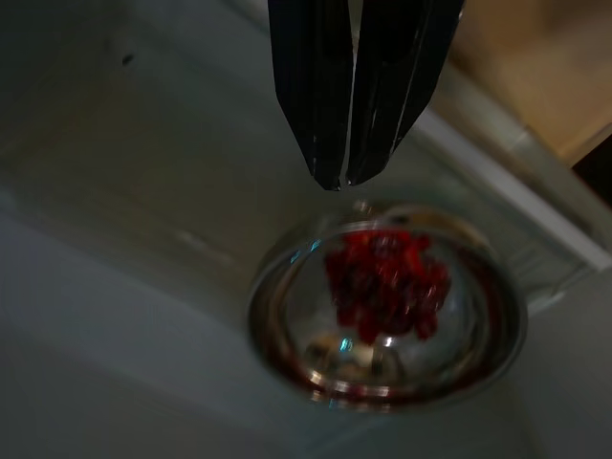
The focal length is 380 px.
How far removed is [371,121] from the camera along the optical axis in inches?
3.04

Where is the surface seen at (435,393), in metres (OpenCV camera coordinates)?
(0.092, 0.112, 0.268)

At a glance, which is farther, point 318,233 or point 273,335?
point 273,335

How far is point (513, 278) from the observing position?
0.21m

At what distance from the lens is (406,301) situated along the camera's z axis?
27.4cm

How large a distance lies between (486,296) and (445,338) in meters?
0.05

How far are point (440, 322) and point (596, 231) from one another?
0.15 m

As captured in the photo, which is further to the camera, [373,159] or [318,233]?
[318,233]

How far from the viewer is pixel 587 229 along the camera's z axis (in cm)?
27.9

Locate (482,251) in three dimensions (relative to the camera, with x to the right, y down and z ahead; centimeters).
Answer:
(9.6, 0.8, 20.5)

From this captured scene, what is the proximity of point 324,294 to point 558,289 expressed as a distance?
7.46 inches

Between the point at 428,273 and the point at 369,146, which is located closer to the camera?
the point at 369,146

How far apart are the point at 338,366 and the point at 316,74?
0.837ft

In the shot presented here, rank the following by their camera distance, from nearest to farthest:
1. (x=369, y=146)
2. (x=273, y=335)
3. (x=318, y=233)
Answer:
1. (x=369, y=146)
2. (x=318, y=233)
3. (x=273, y=335)

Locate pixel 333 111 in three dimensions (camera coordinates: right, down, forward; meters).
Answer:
(0.005, -0.024, 0.074)

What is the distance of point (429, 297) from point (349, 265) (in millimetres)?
62

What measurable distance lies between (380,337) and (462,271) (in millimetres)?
81

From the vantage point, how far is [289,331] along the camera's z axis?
0.27 m

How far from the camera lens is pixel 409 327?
0.28 m

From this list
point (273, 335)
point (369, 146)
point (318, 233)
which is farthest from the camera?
point (273, 335)

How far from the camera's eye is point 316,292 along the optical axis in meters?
0.28

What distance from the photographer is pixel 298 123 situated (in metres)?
0.08

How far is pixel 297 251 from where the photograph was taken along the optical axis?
21.8 cm
